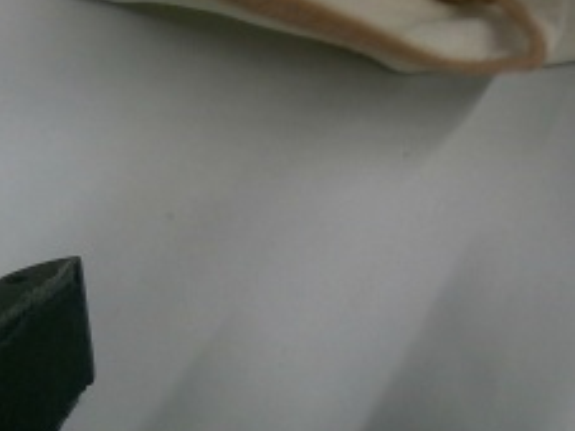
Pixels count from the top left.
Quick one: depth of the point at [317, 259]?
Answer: I'd estimate 148 mm.
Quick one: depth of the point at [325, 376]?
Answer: I'd estimate 130 mm.
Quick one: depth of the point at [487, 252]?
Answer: I'd estimate 156 mm.
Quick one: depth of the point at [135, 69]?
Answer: I'd estimate 176 mm.
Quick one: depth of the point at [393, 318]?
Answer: I'd estimate 141 mm.
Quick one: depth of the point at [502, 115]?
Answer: I'd estimate 188 mm.
